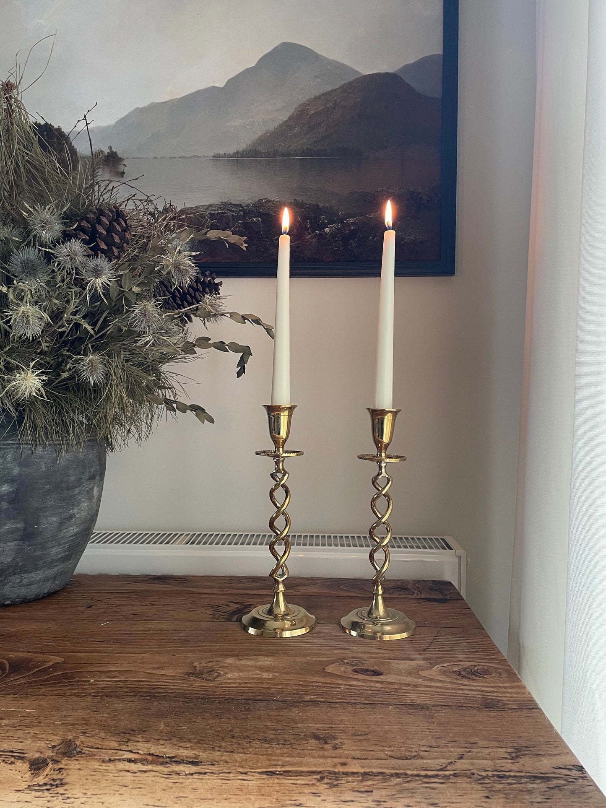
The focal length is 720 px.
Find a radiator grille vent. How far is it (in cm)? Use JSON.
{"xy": [258, 541], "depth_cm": 101.2}
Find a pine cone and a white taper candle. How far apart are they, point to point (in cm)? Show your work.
Pine cone: at (189, 292), depth ≈ 83.4 cm
White taper candle: at (386, 322), depth ≈ 75.4 cm
Offset across the image ≈ 22.3 cm
Depth offset = 83.4 - 75.4 = 8.0 cm
Distance = sqrt(offset across the image^2 + depth offset^2) = sqrt(22.3^2 + 8.0^2) = 23.7 cm
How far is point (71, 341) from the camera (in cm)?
78.0
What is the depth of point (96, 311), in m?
0.772
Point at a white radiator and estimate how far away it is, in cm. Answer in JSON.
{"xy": [260, 560], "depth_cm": 96.7}
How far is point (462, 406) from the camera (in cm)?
105.5
